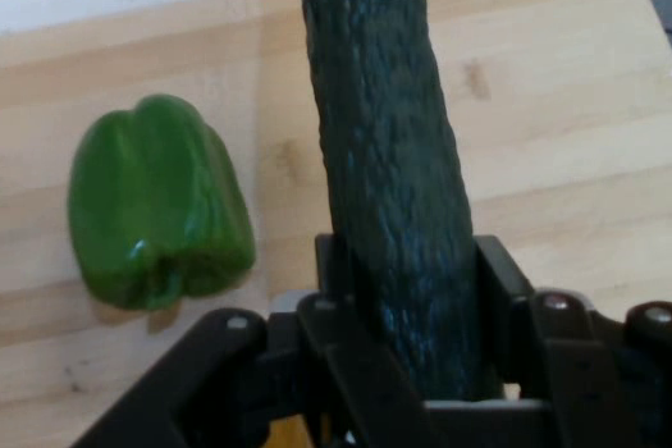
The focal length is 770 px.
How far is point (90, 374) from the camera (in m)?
0.347
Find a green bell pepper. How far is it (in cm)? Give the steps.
Location: (156, 209)
Edge pixels: (121, 111), (182, 295)
Apparent span = √((182 - 121)² + (295 - 111)²) = 194 px
Real span ≈ 8.2 cm
Depth = focal length · real span / apparent span = 770 · 8.2 / 194 = 32.5 cm
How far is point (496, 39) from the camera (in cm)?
39.3
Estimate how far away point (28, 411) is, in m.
0.343
